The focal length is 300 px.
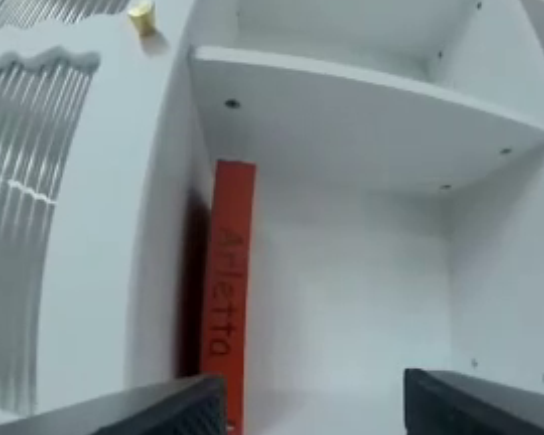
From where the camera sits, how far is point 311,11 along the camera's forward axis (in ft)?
1.594

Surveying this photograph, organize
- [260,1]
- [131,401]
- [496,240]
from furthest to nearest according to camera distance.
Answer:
[260,1], [496,240], [131,401]

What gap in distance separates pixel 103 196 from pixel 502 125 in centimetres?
35.5

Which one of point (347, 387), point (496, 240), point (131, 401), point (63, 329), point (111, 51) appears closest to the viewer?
point (131, 401)

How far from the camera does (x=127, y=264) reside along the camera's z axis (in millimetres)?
163

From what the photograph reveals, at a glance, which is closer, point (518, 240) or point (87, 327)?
point (87, 327)

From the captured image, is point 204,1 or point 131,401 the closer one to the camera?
point 131,401

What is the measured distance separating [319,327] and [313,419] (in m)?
0.137

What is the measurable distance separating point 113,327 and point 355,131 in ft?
0.912

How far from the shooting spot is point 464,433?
51mm

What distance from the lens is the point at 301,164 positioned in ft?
1.293

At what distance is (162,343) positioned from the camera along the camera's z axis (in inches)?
7.97

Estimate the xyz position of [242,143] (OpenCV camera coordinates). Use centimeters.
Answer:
(-3.5, -8.5, 35.3)

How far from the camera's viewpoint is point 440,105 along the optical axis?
246 mm

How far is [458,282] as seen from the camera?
1.361 ft

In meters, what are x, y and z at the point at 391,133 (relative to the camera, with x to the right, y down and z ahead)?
(0.126, -0.092, 0.304)

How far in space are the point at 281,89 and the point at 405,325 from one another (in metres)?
0.371

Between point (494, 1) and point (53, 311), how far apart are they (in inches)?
24.98

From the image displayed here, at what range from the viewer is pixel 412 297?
0.425 m

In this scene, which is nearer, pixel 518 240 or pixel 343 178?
pixel 518 240

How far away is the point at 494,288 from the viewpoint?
0.334m

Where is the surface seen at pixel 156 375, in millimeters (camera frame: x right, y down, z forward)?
(-81, 104, 188)

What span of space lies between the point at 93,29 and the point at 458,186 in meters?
0.480
